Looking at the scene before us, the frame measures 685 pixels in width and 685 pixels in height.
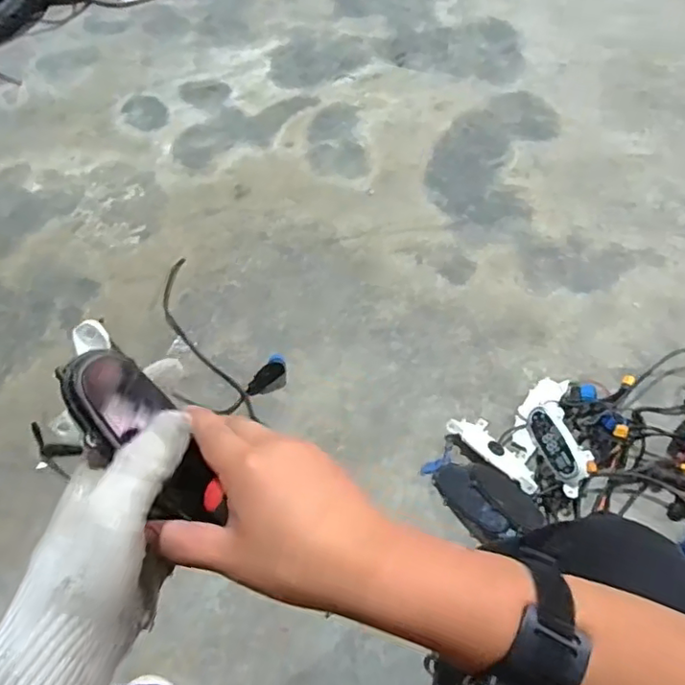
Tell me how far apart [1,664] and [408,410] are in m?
0.707

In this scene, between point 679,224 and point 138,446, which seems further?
point 679,224

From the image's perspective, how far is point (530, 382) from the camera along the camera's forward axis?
961 millimetres

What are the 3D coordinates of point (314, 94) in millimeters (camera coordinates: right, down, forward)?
(-61, -536, 1261)

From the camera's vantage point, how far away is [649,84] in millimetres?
1427

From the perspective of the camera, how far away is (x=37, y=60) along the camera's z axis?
1.258m

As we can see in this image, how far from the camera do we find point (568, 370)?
98.6cm

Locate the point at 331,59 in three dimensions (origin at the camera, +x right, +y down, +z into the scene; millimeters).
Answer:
(-25, -634, 1305)

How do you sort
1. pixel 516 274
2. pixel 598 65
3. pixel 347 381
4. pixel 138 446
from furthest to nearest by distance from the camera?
pixel 598 65 > pixel 516 274 > pixel 347 381 > pixel 138 446

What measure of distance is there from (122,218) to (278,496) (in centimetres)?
93.0

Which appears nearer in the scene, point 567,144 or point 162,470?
point 162,470

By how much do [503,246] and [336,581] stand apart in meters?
0.890

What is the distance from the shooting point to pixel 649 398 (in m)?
0.962

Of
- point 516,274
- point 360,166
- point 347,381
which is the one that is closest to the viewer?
point 347,381

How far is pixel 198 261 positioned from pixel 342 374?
1.118 ft

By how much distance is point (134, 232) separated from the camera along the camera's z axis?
108.2 cm

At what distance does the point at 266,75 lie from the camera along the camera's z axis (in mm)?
1272

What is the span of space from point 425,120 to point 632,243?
48.2 centimetres

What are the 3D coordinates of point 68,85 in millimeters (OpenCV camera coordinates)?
(-587, -550, 1249)

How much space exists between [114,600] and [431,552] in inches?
6.47

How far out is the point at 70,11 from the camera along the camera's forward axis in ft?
4.381

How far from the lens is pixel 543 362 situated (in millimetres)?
1000

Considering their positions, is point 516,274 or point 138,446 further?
point 516,274
